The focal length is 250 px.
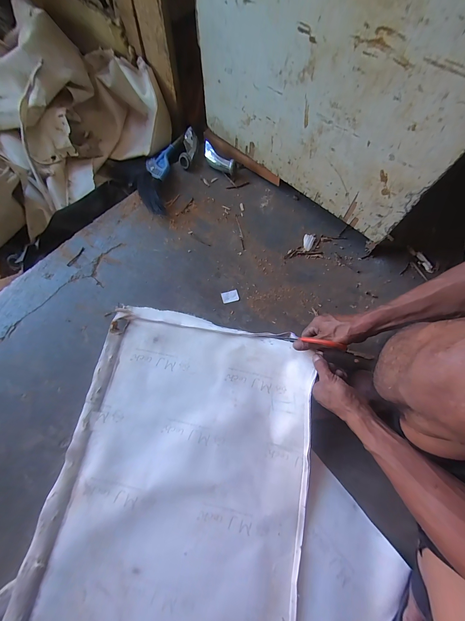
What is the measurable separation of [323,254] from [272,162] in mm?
281

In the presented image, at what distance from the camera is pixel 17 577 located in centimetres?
41.4

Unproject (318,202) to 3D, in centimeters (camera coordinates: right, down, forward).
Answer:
(22.5, -28.3, 64.9)

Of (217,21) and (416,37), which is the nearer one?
(416,37)

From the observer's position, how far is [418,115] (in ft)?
1.291

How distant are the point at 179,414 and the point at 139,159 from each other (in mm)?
770

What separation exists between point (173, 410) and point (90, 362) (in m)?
0.214

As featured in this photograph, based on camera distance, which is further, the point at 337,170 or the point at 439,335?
the point at 337,170

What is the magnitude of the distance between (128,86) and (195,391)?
86.6 centimetres

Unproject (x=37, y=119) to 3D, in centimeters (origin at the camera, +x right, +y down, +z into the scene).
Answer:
(-52.6, -51.4, 66.7)

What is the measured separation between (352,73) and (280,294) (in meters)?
0.417

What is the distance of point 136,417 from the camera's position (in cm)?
51.4

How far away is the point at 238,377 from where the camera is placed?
53.6 centimetres

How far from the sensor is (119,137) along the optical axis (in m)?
0.824

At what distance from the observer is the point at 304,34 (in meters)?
0.420

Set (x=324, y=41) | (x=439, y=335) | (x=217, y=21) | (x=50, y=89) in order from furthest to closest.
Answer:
(x=50, y=89) > (x=217, y=21) > (x=324, y=41) > (x=439, y=335)

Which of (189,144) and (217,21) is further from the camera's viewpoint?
(189,144)

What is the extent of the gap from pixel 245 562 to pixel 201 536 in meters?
0.088

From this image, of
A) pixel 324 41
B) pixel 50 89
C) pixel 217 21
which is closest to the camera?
pixel 324 41

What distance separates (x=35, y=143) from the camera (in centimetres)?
68.2

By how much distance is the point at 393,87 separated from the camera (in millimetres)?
385

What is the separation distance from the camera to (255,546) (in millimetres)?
445

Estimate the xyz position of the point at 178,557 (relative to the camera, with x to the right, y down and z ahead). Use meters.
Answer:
(-0.095, 0.432, 0.433)
